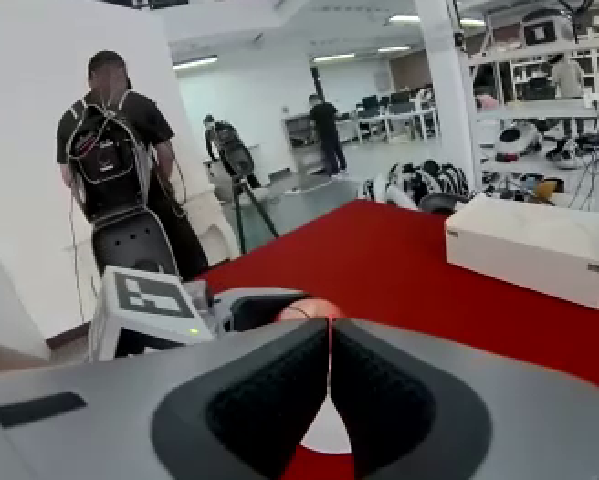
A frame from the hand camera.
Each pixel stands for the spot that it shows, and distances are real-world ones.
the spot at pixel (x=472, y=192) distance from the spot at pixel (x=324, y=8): 366 centimeters
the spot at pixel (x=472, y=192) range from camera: 198 centimeters
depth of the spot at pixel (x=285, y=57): 436 centimeters
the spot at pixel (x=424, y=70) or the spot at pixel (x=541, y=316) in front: the spot at pixel (x=541, y=316)
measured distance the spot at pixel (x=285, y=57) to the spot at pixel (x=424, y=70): 325 centimeters
